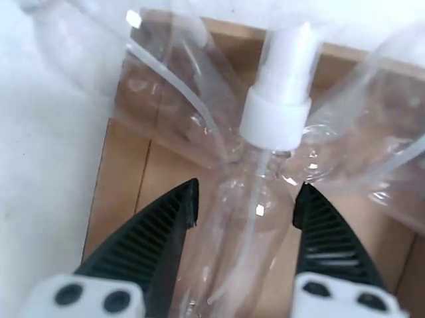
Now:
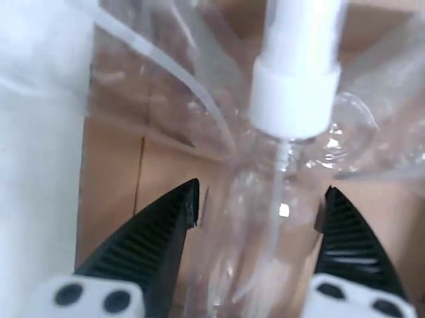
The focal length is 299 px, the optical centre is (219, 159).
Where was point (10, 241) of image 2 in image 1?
[16, 235]
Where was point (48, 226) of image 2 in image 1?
[53, 223]
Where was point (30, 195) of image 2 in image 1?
[41, 193]
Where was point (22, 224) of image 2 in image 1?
[30, 219]
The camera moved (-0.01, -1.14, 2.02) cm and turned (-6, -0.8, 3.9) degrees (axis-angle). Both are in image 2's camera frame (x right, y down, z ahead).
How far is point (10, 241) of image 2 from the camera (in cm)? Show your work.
Same point in image 1: (16, 235)
Lens distortion: small
Without the rotation = (16, 235) rotated by (6, 0.8, -3.9) degrees = (31, 215)
Shift in y = 215 - 241 = -26 px
Pixels from centre = 215 - 159 = 56 px
Depth = (focal length * move down - pixels from centre * move ahead) / shift = (299 * (-1.14) - 56 * 2.02) / (-26) = (-340.86 - 113.12) / (-26) = -453.98 / (-26) = 17.5 cm
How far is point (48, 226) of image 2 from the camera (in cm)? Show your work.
Same point in image 1: (53, 223)
Lens distortion: small
Without the rotation = (53, 223) rotated by (6, 0.8, -3.9) degrees = (65, 201)
Shift in y = 201 - 226 = -25 px
Pixels from centre = 201 - 159 = 42 px
Depth = (focal length * move down - pixels from centre * move ahead) / shift = (299 * (-1.14) - 42 * 2.02) / (-25) = (-340.86 - 84.84) / (-25) = -425.7 / (-25) = 17.0 cm
